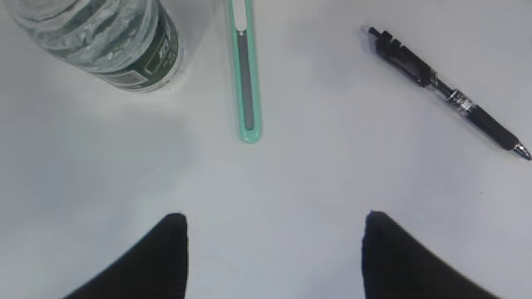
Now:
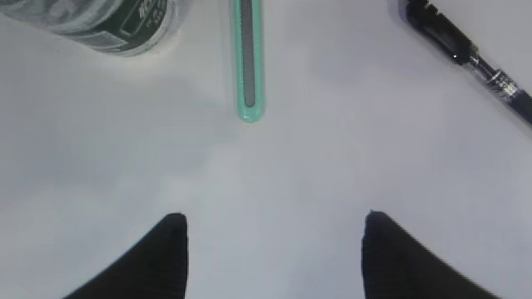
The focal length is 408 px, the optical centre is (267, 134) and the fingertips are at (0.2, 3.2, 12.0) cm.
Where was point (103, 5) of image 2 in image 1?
[136, 48]
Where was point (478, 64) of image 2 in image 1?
[438, 85]
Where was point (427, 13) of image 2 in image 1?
[392, 46]
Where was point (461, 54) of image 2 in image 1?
[423, 78]
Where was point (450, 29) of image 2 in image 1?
[413, 58]
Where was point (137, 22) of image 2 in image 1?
[157, 62]
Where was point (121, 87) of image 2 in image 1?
[137, 119]
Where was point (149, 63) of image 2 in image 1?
[162, 98]
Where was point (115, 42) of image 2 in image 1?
[138, 80]
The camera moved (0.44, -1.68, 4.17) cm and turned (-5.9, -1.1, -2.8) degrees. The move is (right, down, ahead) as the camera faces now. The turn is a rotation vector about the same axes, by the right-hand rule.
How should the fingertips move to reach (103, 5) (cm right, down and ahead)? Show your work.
In image 1: (136, 48)
Lens distortion: small
Without the rotation = (136, 48) rotated by (5.9, 1.1, 2.8) degrees = (146, -3)
Parallax in x = 146 - 103 = 43 px
Pixels from centre = 146 - 267 = -121 px
Depth = (focal length × move right - pixels from centre × move ahead) / parallax = (408 × 0.44 - (-121) × 4.17) / 43 = (179.52 - (-504.57)) / 43 = 684.09 / 43 = 15.9 cm
Right of the camera = (x - centre x) × depth / focal length = (103 - 267) × 15.9 / 408 = -6.4 cm
Down from the camera = (y - centre y) × depth / focal length = (5 - 134) × 15.9 / 408 = -5.0 cm
From the fingertips = (right, down, depth) - fingertips = (-6.4, -5.0, 15.9) - (0.2, 3.2, 12.0) = (-6.6, -8.2, 3.9) cm
Is that point where the fingertips would close? no
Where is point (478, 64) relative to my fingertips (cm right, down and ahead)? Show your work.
In image 1: (438, 85)
Lens distortion: small
Without the rotation = (438, 85) rotated by (5.9, 1.1, 2.8) degrees = (454, 50)
Parallax in x = 454 - 478 = -24 px
Pixels from centre = 454 - 267 = 187 px
Depth = (focal length × move right - pixels from centre × move ahead) / parallax = (408 × 0.44 - 187 × 4.17) / (-24) = (179.52 - 779.79) / (-24) = -600.27 / (-24) = 25.0 cm
Right of the camera = (x - centre x) × depth / focal length = (478 - 267) × 25.0 / 408 = 12.9 cm
Down from the camera = (y - centre y) × depth / focal length = (64 - 134) × 25.0 / 408 = -4.3 cm
From the fingertips = (right, down, depth) - fingertips = (12.9, -4.3, 25.0) - (0.2, 3.2, 12.0) = (12.7, -7.5, 13.0) cm
Is that point where the fingertips would close? no
